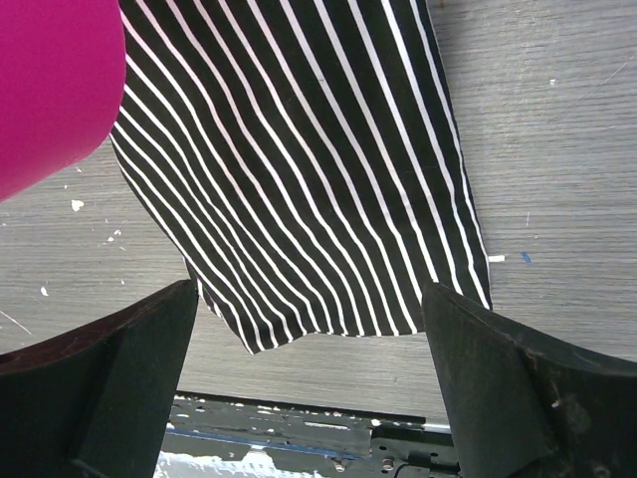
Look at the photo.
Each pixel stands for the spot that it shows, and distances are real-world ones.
Input: Checking: how far is point (x=466, y=365) from point (x=634, y=124)? Roughly is fine. Answer in a sentence.
Output: The Euclidean distance from point (x=466, y=365) to point (x=634, y=124) measures 13 cm.
Input: I'd like the distance from the camera to point (x=213, y=145). Roughly is fine. Answer in a sentence.
Output: In camera coordinates, point (x=213, y=145) has a depth of 17 cm.
Input: Who's farther from the camera here, point (x=525, y=272) or point (x=466, y=365)? Answer in a sentence.
Output: Of the pair point (x=525, y=272) and point (x=466, y=365), the one farther out is point (x=525, y=272).
Input: Is point (x=105, y=381) nearer to the point the photo was taken from than point (x=312, y=27)? (yes/no)
Output: yes
Input: Identify whichever of point (x=523, y=404) and point (x=634, y=124) lies farther from the camera. Answer in a sentence.
Output: Of the pair point (x=523, y=404) and point (x=634, y=124), the one farther out is point (x=634, y=124).
